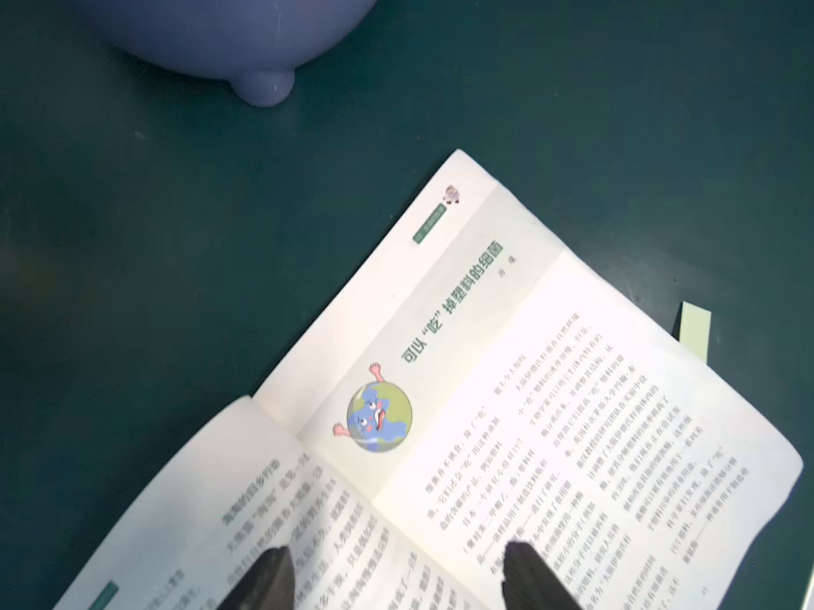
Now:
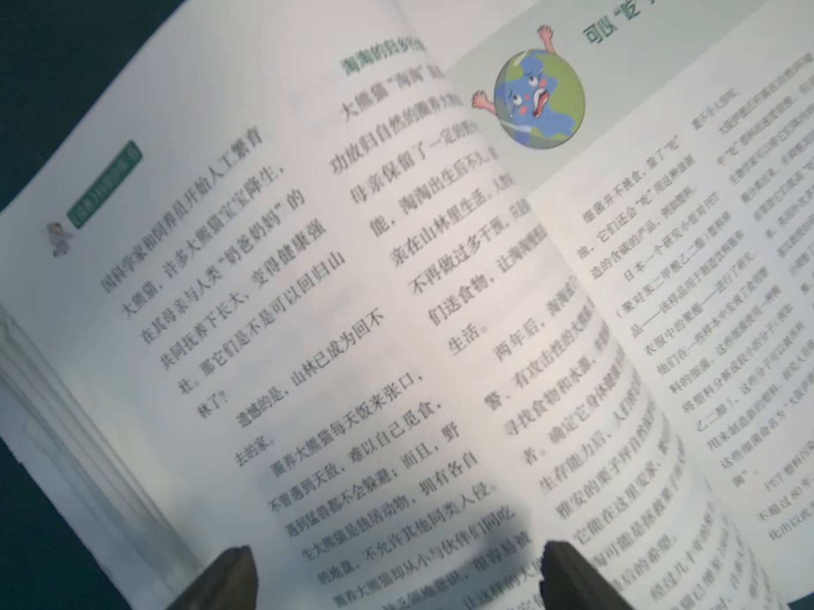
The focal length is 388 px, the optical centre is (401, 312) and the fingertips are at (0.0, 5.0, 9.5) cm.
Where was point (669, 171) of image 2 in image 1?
[481, 435]
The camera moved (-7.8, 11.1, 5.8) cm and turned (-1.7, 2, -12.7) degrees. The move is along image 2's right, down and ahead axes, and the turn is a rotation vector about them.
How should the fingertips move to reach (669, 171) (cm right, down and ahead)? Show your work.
Same point in image 1: (481, 435)
Lens distortion: small
With the camera's turn undone = (481, 435) rotated by (1.7, -2, 12.7) degrees = (439, 435)
Shift in y = 435 - 171 = 264 px
Pixels from centre = 435 - 312 = 123 px
Depth = (focal length * move down - pixels from centre * move ahead) / shift = (388 * 11.1 - 123 * 5.8) / 264 = (4306.8 - 713.4) / 264 = 3593.4 / 264 = 13.6 cm
Right of the camera ~ 9.4 cm
Down from the camera ~ -4.7 cm
From the fingertips = (right, down, depth) - fingertips = (9.4, -4.7, 13.6) - (0.0, 5.0, 9.5) = (9.4, -9.7, 4.1) cm
Between the fingers? no
